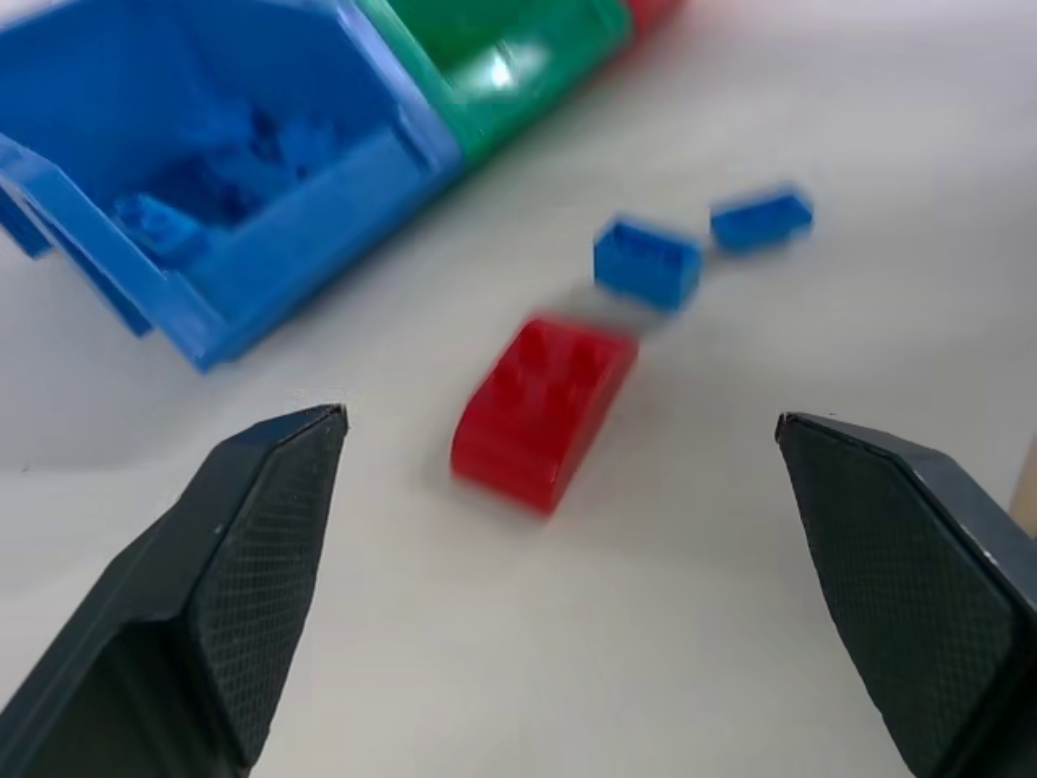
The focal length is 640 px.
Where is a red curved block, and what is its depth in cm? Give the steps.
Position in the image: (530, 422)
Opposite edges: (488, 377), (595, 433)
Apparent size = sqrt((595 - 488)^2 + (433 - 377)^2) = 121 px
True size: about 3.4 cm
Distance = focal length * true size / apparent size = 640 * 3.4 / 121 = 18.0 cm
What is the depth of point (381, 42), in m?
0.230
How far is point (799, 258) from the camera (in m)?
0.222
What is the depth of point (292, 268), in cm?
20.7
